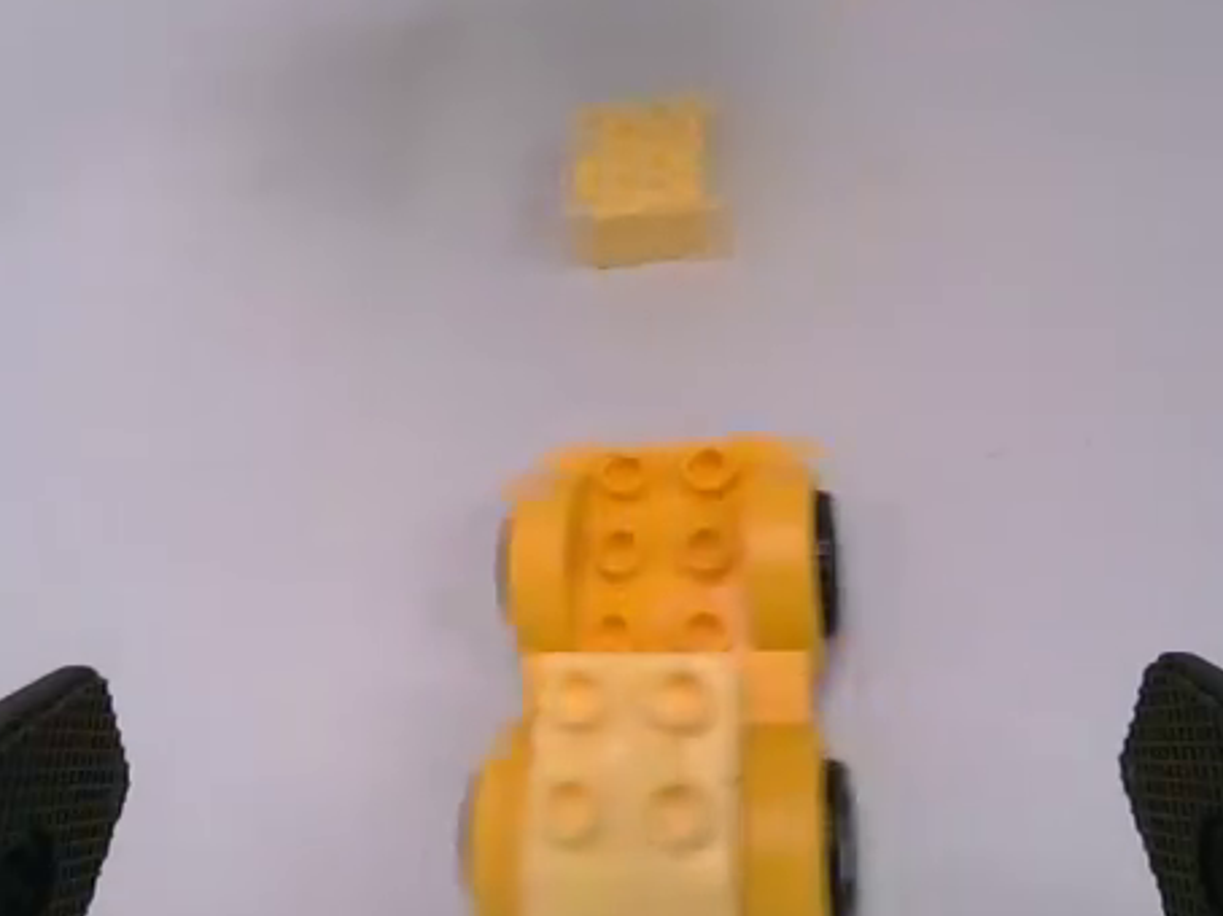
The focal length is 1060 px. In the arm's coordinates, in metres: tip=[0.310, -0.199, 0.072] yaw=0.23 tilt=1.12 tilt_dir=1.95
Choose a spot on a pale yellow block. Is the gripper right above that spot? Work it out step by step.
Pale yellow block: at (629, 828)
Spot straight below the gripper: (772, 865)
Error right in the image ≈ -0.019 m
Error up in the image ≈ 0.005 m
Image right, in the arm's axes = (cos(yaw), sin(yaw)) = (cos(0.23), sin(0.23)) = (0.974, 0.228)
Image up, in the arm's axes = (-sin(yaw), cos(yaw)) = (-0.228, 0.974)
Move = error right × image right + error up × image up = -0.019 × (0.974, 0.228) + 0.005 × (-0.228, 0.974) = (-0.020, 0.001) m
New position = tip + move = (0.310, -0.199) + (-0.020, 0.001) = (0.290, -0.198) m
Length of the move = √((-0.020)² + 0.001²) = 0.02002 m
Lined up (within 0.02 m)? 0.02002 ≥ 0.02, so no
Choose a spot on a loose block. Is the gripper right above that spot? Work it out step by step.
Loose block: at (647, 184)
Spot straight below the gripper: (772, 865)
Error right in the image ≈ -0.019 m
Error up in the image ≈ 0.148 m
Image right, in the arm's axes = (cos(yaw), sin(yaw)) = (cos(0.23), sin(0.23)) = (0.974, 0.228)
Image up, in the arm's axes = (-sin(yaw), cos(yaw)) = (-0.228, 0.974)
Move = error right × image right + error up × image up = -0.019 × (0.974, 0.228) + 0.148 × (-0.228, 0.974) = (-0.052, 0.140) m
New position = tip + move = (0.310, -0.199) + (-0.052, 0.140) = (0.258, -0.059) m
Length of the move = √((-0.052)² + 0.140²) = 0.149 m
Lined up (within 0.02 m)? 0.149 ≥ 0.02, so no
